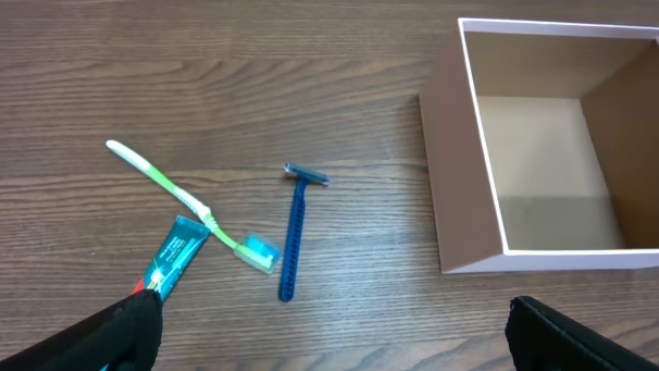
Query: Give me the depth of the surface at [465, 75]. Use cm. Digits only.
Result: 25.6
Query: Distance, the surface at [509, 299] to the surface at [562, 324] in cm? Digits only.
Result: 25.7
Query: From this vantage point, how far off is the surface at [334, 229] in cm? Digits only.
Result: 31.0
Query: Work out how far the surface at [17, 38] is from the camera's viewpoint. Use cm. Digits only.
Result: 35.6
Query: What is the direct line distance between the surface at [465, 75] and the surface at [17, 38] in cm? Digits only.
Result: 42.9
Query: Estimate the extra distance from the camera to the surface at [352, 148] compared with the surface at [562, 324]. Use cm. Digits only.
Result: 26.5
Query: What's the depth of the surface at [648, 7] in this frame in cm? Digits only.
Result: 43.9
